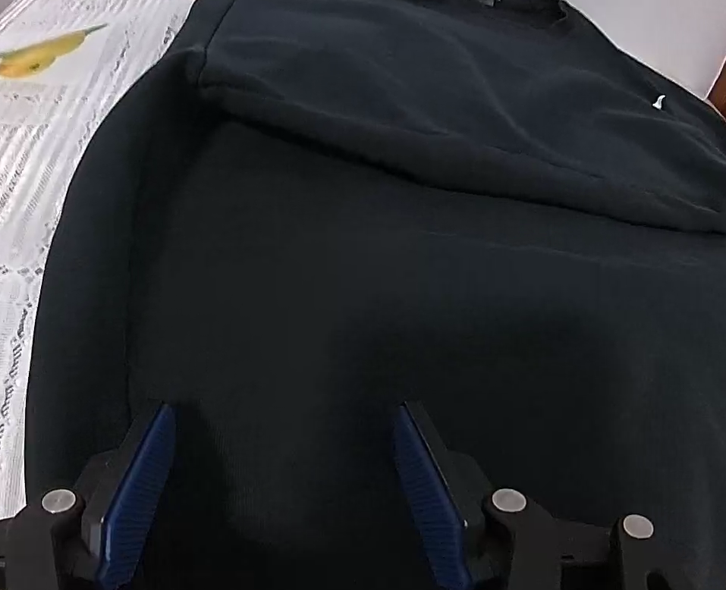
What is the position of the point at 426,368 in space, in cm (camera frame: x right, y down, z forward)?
(2.1, 2.3, 14.6)

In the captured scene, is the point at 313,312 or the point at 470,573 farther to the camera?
the point at 313,312

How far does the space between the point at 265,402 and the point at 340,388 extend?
0.073 feet

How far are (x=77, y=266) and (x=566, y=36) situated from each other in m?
0.496

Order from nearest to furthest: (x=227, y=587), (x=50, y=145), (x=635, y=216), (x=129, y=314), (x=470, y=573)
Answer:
(x=470, y=573)
(x=227, y=587)
(x=129, y=314)
(x=50, y=145)
(x=635, y=216)

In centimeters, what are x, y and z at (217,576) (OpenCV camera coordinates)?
(-3.4, 7.3, 9.9)

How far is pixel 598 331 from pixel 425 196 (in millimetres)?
90

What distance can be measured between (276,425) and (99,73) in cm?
22.3

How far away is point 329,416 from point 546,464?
0.074m

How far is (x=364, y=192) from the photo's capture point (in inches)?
7.21

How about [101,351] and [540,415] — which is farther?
[540,415]

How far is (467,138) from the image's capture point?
202 millimetres

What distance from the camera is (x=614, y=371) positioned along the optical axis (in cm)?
16.2

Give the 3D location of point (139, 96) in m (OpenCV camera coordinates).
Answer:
(-0.083, -0.077, 0.152)

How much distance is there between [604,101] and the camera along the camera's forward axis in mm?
276

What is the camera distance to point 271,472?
0.387 feet

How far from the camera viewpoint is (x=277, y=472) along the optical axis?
0.388 ft

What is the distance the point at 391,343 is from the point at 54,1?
388mm

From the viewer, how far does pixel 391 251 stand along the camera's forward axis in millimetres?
168

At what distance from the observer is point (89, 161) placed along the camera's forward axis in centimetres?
13.6

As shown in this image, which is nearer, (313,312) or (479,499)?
(479,499)

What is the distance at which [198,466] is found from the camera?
11.4 cm

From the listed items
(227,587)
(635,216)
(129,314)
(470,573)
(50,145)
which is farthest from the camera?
(635,216)
